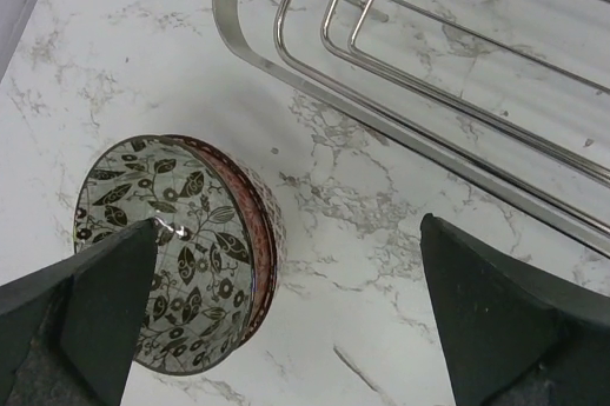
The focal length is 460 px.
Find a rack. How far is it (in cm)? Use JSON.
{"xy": [590, 228], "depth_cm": 20.7}
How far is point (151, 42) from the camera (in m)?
0.309
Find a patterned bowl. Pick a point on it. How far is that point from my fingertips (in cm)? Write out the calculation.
Where the fingertips would meet: at (287, 228), depth ≈ 14.9 cm
Patterned bowl: at (217, 211), depth ≈ 26.1 cm
Ahead = object depth − fingertip depth = 26.1 − 14.9 = 11.2 cm
Right of the fingertips ≈ -4.1 cm
Down from the fingertips ≈ 0.4 cm
Straight-line distance = √(ahead² + right² + down²) = √(11.2² + (-4.1)² + 0.4²) = 11.9 cm
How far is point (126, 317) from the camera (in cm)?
12.2
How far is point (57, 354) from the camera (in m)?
0.087
